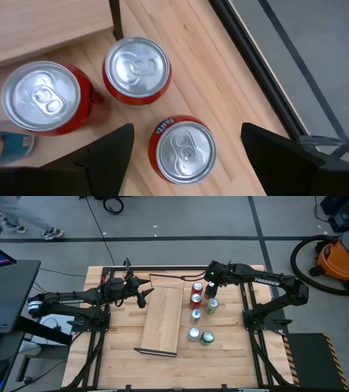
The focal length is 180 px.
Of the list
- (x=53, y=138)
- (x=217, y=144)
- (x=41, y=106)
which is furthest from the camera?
(x=217, y=144)

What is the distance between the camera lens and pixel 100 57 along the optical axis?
26.3cm

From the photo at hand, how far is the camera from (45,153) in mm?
234

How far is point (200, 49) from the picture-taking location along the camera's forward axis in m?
0.296

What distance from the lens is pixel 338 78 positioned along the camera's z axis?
1398 mm

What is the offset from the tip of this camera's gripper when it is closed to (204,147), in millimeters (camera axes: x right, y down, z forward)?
(16, 24, 44)

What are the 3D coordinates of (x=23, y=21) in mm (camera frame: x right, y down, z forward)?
(-179, -94, 209)

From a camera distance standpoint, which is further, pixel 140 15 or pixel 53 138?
pixel 140 15

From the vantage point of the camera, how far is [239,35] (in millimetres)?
293

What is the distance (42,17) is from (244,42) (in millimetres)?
289

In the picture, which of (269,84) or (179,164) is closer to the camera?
(179,164)

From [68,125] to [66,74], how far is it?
4.0cm

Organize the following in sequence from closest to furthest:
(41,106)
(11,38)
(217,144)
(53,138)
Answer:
1. (41,106)
2. (11,38)
3. (53,138)
4. (217,144)

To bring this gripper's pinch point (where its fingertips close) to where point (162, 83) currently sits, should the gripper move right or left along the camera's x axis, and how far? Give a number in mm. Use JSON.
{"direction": "left", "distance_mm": 20}

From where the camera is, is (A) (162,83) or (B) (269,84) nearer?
(A) (162,83)

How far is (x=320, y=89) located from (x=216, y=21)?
149.1 centimetres

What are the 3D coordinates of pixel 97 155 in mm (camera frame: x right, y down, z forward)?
(-29, 21, 66)

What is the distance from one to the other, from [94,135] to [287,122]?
308mm

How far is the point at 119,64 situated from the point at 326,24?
193.0 cm

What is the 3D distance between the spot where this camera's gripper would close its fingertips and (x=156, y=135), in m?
0.054

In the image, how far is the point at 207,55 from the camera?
0.297 m

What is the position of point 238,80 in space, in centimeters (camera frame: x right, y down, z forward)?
(11.1, -3.1, 30.2)

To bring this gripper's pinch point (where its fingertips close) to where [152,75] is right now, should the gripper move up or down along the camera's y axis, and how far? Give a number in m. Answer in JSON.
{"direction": "up", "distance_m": 0.039}

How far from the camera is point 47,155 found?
0.234 metres

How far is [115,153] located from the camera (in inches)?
3.17

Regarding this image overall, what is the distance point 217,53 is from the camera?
0.987 ft

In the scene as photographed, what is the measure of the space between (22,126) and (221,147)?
0.249 metres
